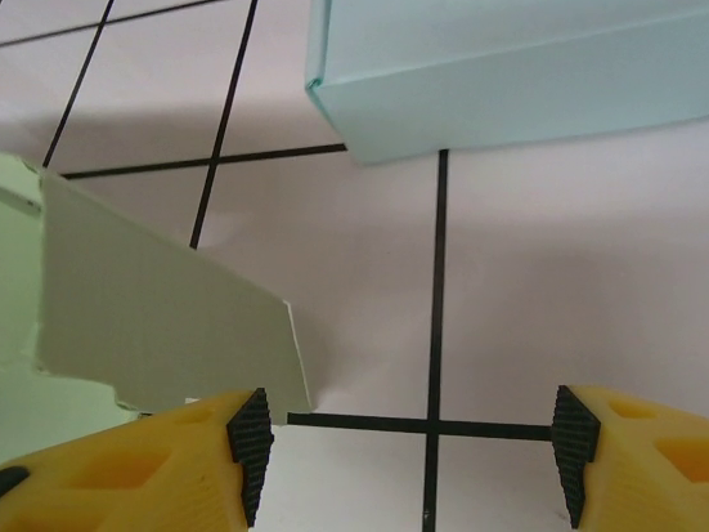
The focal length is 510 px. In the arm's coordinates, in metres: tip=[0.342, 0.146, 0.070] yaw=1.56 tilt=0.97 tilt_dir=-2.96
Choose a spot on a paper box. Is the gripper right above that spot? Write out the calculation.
Paper box: pixel (467, 30)
Going straight down, the gripper lands at: (469, 443)
Offset right in the image ≈ 0.017 m
Offset up in the image ≈ 0.108 m
Image right, in the arm's axes = (cos(yaw), sin(yaw)) = (cos(1.56), sin(1.56)) = (0.011, 1.000)
Image up, in the arm's axes = (-sin(yaw), cos(yaw)) = (-1.000, 0.011)
Move = offset right × image right + offset up × image up = 0.017 × (0.011, 1.000) + 0.108 × (-1.000, 0.011) = (-0.108, 0.018) m
Target = tip + move = (0.342, 0.146) + (-0.108, 0.018) = (0.234, 0.164) m
Distance to move = √((-0.108)² + 0.018²) = 0.109 m
Lined up (within 0.02 m)? 0.109 ≥ 0.02, so no
